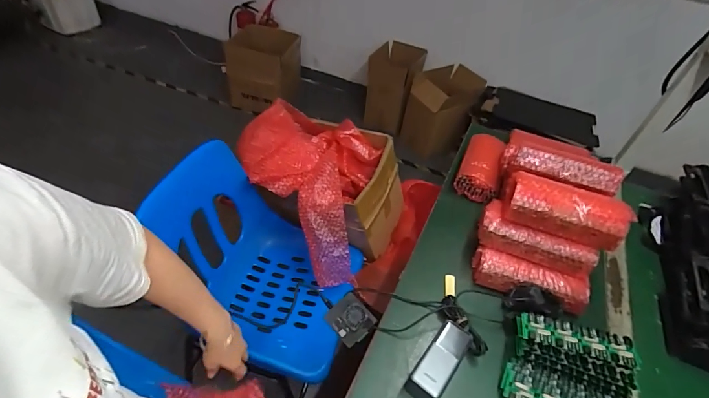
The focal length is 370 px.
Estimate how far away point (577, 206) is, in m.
0.685
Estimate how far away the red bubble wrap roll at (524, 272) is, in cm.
73.7
